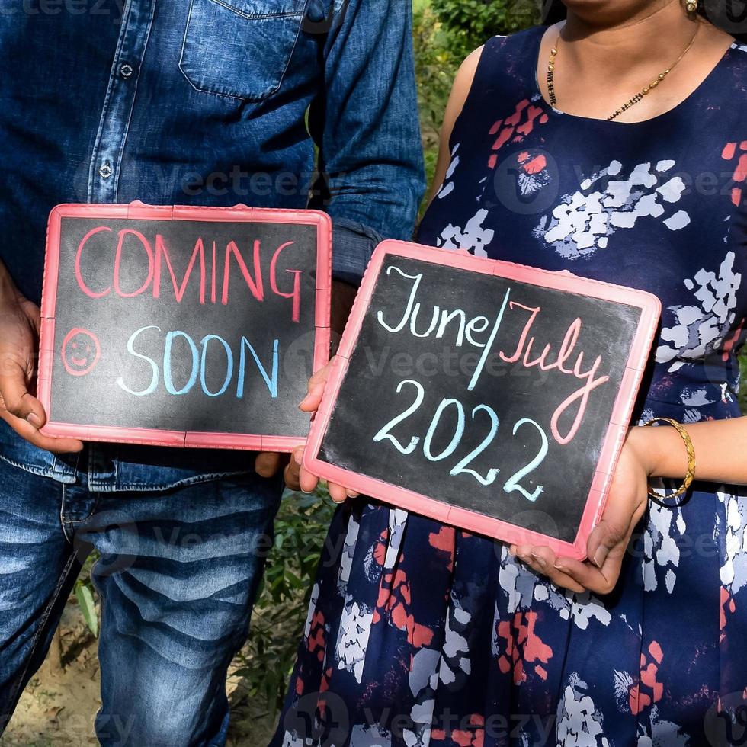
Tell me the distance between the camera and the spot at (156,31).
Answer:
116.1 centimeters.
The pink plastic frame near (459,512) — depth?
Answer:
107.2 centimeters.
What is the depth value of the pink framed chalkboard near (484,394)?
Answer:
108.2 centimeters.
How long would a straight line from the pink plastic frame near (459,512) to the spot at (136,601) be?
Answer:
40.7 centimeters.
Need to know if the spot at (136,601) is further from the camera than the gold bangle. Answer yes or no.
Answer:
Yes.
